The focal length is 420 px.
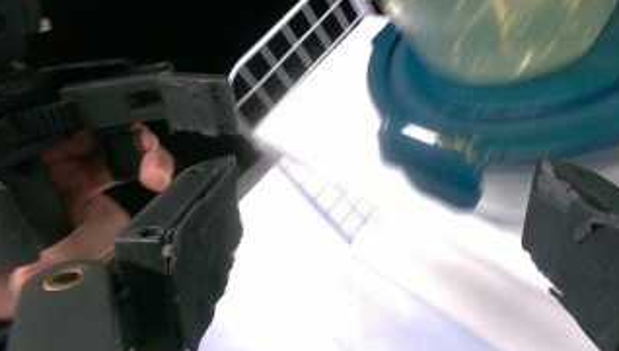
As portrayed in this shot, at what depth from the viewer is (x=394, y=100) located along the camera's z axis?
0.607ft

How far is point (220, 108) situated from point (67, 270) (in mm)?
123

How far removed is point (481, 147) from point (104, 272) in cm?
12.3

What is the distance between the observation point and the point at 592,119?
0.416 ft

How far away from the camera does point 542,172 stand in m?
0.09

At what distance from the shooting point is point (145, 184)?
0.715ft

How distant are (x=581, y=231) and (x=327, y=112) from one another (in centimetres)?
24.9

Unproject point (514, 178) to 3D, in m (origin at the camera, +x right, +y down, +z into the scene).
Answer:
(0.072, 0.001, 0.143)

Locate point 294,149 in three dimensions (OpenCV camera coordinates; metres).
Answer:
(-0.010, -0.019, 0.309)

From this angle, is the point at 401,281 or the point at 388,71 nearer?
the point at 388,71

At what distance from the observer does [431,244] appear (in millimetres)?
417

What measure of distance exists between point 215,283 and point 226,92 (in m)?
0.11

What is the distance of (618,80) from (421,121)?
0.222ft

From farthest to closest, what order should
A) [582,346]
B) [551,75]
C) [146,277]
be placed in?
[582,346], [551,75], [146,277]

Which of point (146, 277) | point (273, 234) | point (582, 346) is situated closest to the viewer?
point (146, 277)

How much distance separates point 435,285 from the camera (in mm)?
389

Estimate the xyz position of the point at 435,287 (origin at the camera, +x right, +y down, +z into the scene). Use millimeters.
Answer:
(117, 104, 388)

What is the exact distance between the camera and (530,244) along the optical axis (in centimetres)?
9.4

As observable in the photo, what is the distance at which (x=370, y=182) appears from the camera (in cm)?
25.0

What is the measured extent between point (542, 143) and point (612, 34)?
0.05 meters

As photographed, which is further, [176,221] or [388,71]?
[388,71]

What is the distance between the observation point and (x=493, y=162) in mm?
140
